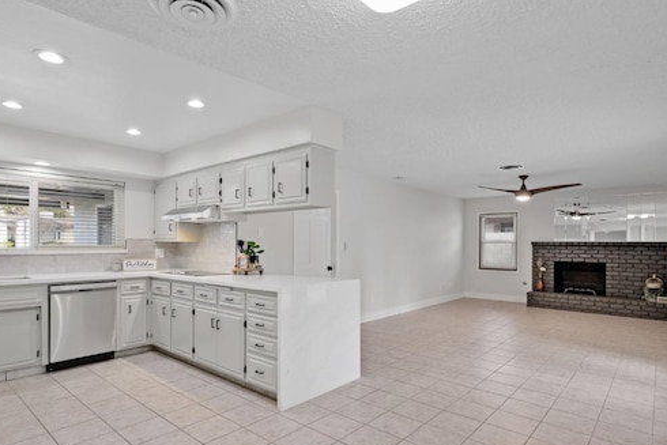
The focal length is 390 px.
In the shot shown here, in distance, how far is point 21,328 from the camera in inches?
142

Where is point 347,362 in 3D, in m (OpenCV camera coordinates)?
(0.13, 1.29, 3.53)

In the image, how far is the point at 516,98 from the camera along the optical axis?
321 centimetres

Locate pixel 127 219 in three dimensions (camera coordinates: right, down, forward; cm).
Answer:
(-269, -2, 511)

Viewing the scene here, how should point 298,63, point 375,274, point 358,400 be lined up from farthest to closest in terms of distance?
point 375,274
point 358,400
point 298,63

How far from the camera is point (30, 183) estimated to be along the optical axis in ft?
14.3

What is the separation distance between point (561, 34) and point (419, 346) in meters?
3.71

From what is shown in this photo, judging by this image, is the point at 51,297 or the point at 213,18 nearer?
the point at 213,18

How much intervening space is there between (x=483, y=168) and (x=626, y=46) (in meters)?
3.53

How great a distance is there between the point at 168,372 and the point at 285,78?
2977mm

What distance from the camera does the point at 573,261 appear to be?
8230mm

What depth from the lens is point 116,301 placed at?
4.23 meters

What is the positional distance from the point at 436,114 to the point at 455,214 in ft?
19.9

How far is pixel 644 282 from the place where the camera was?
7.43 metres

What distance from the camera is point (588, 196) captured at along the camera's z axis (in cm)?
794

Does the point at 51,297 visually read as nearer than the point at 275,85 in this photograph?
No

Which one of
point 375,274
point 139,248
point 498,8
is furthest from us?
point 375,274

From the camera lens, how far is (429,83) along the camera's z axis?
116 inches

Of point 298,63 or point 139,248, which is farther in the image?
point 139,248

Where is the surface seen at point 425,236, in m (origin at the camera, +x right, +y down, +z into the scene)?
(1.89, 0.30, 8.13)

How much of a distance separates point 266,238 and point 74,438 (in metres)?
2.72

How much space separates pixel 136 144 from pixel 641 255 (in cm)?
883

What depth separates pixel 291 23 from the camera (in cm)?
217
